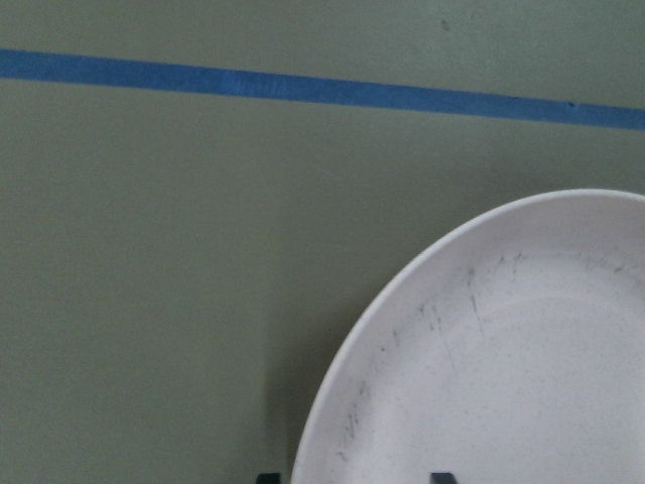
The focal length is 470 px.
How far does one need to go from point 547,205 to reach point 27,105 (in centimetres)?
18.1

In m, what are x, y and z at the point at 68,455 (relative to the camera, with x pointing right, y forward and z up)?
(-0.081, 0.149, -0.067)

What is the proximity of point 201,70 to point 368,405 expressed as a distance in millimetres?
130

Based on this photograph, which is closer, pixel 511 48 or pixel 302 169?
pixel 302 169

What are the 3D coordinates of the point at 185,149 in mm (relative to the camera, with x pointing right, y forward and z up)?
(-48, 163, 33)

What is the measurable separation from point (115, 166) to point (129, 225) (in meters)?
0.02

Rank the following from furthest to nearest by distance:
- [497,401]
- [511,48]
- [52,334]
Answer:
[511,48], [497,401], [52,334]

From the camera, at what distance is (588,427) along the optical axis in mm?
183

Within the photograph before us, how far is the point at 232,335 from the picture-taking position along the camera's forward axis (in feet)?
0.53

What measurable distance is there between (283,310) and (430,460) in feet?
0.24

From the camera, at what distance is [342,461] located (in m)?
0.15

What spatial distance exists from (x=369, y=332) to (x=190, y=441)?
2.76 inches

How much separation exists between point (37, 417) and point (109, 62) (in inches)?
4.68

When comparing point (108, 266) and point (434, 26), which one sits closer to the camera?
point (108, 266)

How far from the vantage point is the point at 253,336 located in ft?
0.54

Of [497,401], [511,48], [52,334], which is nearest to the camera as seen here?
[52,334]

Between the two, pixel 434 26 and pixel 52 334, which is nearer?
pixel 52 334

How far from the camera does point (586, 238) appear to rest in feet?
0.58

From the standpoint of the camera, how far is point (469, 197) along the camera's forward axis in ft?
0.61

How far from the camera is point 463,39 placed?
190 millimetres

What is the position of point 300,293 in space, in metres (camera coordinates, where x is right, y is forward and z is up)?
(-0.008, 0.169, -0.018)

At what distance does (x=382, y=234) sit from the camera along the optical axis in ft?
0.58

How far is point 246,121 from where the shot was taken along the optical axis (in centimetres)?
16.8
